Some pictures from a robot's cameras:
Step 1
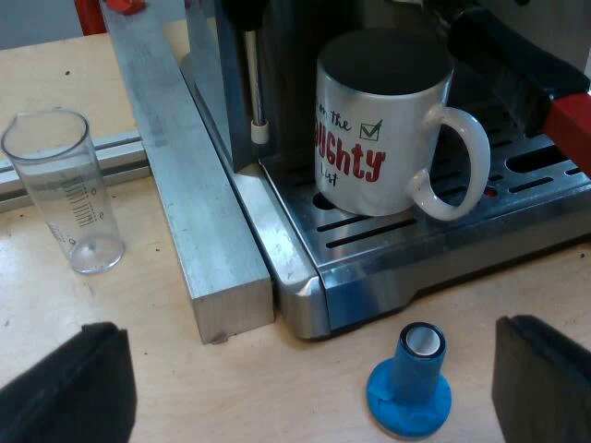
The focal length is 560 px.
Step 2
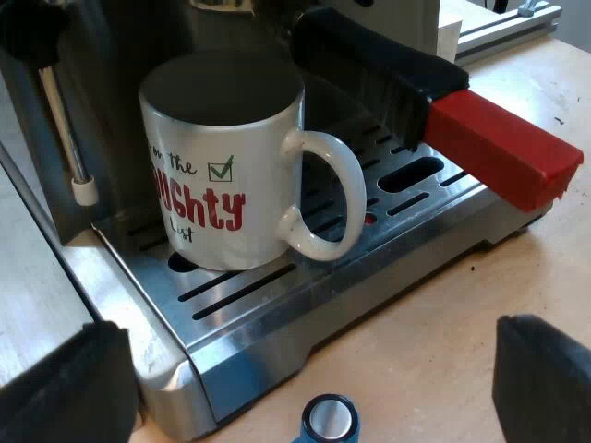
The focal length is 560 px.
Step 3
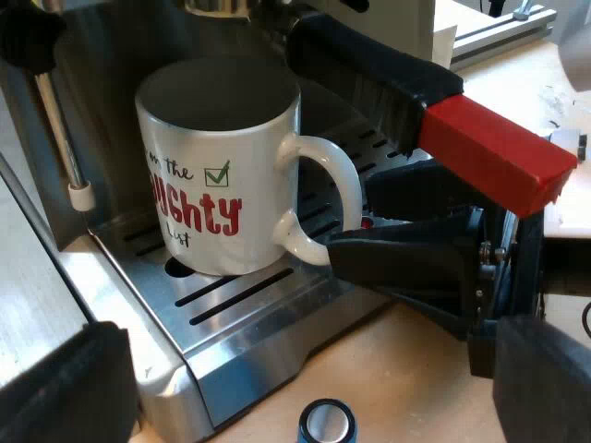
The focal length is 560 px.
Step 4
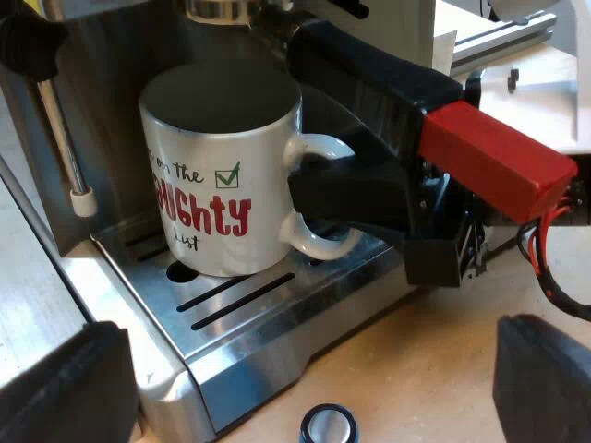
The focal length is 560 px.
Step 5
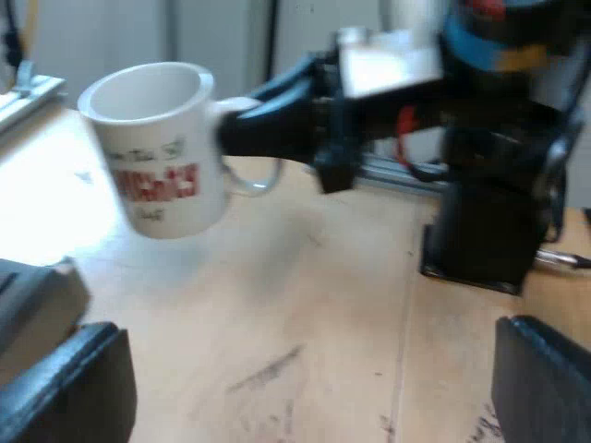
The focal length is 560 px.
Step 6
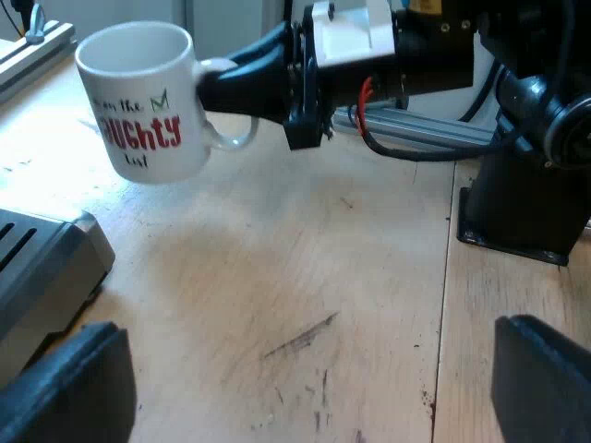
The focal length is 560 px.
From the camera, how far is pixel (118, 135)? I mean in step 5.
Pixel (118, 135) lies at roughly 333 millimeters from the camera.
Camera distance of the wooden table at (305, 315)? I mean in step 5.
The wooden table at (305, 315) sits 462 millimeters from the camera.
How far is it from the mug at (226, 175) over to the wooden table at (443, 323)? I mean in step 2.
The distance separating the mug at (226, 175) and the wooden table at (443, 323) is roughly 181 millimeters.
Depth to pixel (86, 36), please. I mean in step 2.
Relative to the camera, pixel (86, 36) sits at a depth of 269 millimeters.
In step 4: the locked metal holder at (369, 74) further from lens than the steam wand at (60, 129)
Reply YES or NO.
NO
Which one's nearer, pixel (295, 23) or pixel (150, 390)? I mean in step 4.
Pixel (295, 23) and pixel (150, 390) differ in depth, and the closer of them is pixel (295, 23).
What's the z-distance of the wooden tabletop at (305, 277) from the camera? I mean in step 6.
Looking through the camera, the wooden tabletop at (305, 277) is about 436 millimeters away.
